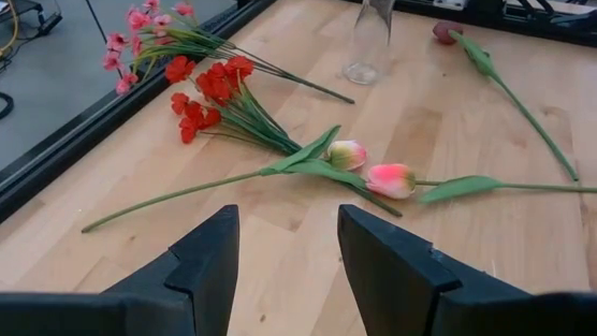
If someone said the camera shows the long green leaf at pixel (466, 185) on the gripper's left, would you disagree or agree?
1: disagree 2: agree
1
In the camera's view, which way, right or left, should the long green leaf be pushed to move it toward the gripper?
1: left 2: right
1
